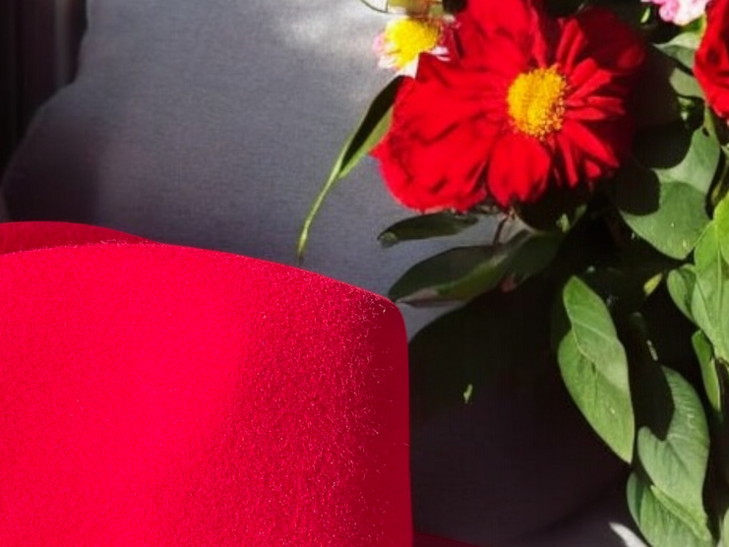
> If I'm looking through this camera, how far away is the red flower seen at (513, 104) in millimetres? Leave out the unit.
873
> distance from camera to the hat crown in millimetres? Leave out the unit.
774
